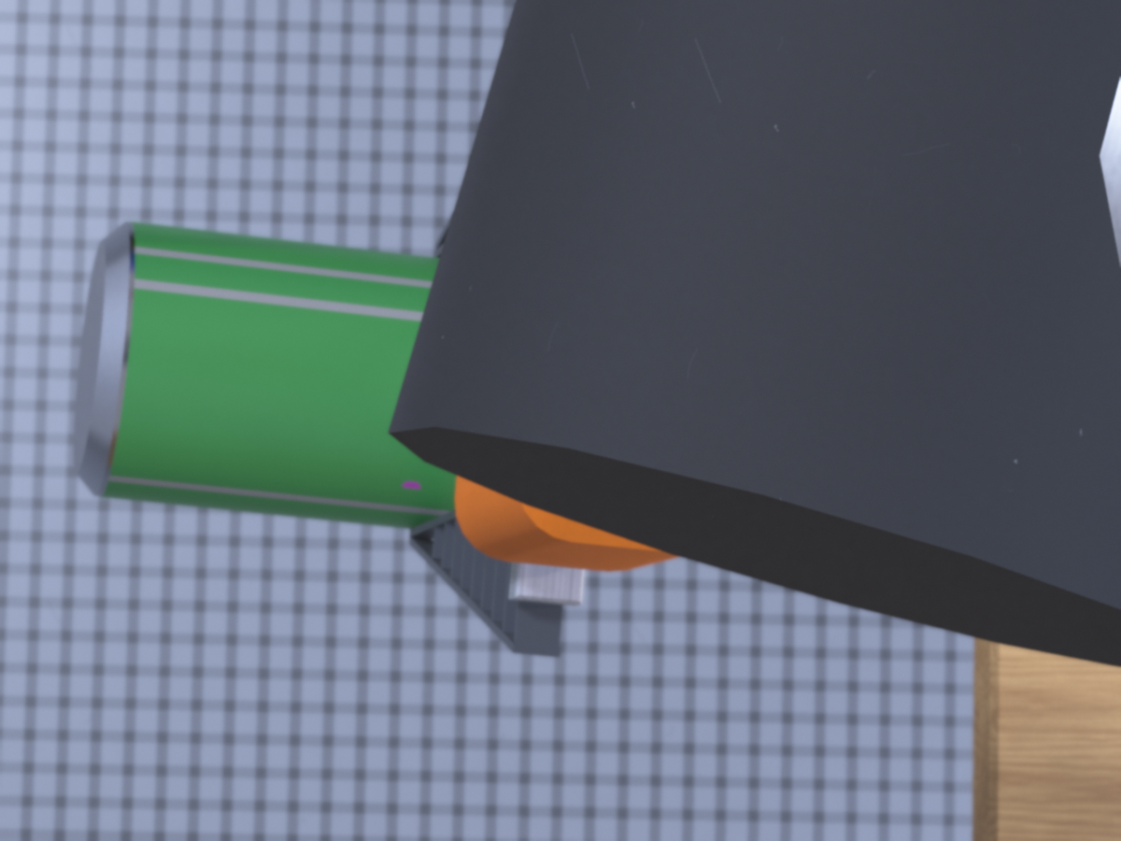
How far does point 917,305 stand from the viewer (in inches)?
14.47

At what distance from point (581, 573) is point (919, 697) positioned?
3.593ft

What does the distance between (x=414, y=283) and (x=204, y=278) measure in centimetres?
4.1

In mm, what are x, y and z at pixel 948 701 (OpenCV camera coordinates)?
(177, 128, 1670)

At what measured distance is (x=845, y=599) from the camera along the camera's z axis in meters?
0.452

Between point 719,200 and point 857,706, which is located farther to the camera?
point 857,706

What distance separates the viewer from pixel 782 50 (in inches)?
14.73

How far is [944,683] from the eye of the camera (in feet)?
5.481

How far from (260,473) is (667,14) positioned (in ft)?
1.041

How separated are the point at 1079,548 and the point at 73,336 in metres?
1.323

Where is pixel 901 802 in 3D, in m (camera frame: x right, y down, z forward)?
(0.155, 0.173, 1.664)

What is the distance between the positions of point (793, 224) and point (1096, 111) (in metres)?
0.033

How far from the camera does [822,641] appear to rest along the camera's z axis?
1669 mm

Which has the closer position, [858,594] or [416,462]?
[858,594]

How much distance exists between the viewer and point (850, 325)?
14.45 inches

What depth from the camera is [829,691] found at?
5.470 feet

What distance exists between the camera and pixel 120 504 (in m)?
1.658

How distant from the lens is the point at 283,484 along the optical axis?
69.0cm

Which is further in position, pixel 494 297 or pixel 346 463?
pixel 346 463

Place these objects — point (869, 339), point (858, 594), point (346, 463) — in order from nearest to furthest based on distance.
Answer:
point (869, 339), point (858, 594), point (346, 463)

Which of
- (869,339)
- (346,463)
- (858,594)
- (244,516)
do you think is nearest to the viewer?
(869,339)

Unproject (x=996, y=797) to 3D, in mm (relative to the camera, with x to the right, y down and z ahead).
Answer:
(110, 95, 921)
